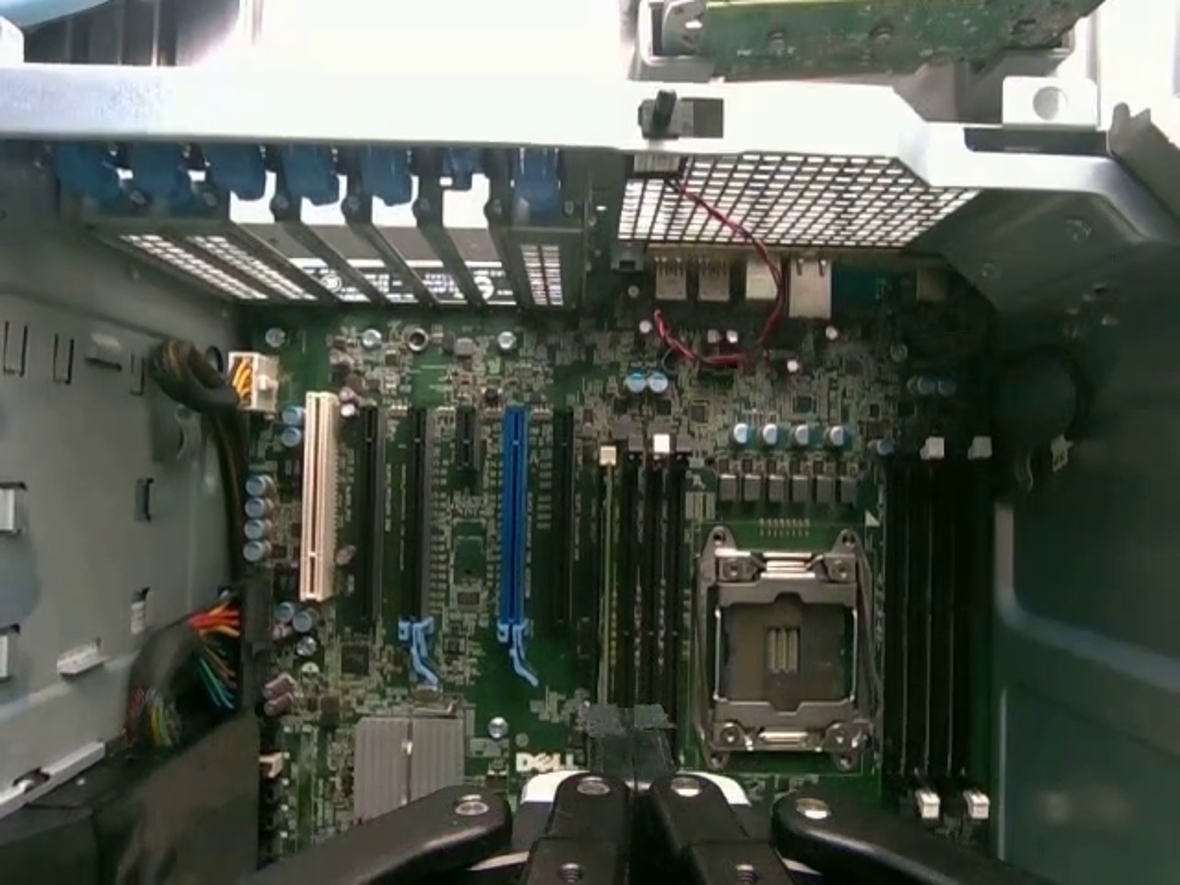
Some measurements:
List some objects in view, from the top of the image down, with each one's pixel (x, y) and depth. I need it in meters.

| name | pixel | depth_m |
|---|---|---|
| green circuit board | [743, 37] | 0.284 |
| multicolored wire bundle | [242, 373] | 0.289 |
| white PCI slot | [321, 410] | 0.302 |
| black RAM slot | [675, 489] | 0.314 |
| green circuit board | [526, 506] | 0.316 |
| black RAM slot | [369, 515] | 0.307 |
| black RAM slot | [627, 519] | 0.314 |
| black RAM slot | [415, 563] | 0.307 |
| black RAM slot | [559, 605] | 0.308 |
| blue PCIe slot | [513, 624] | 0.304 |
| multicolored wire bundle | [218, 627] | 0.278 |
| silver CPU socket | [780, 651] | 0.312 |
| black RAM slot | [648, 677] | 0.311 |
| multicolored wire bundle | [150, 712] | 0.241 |

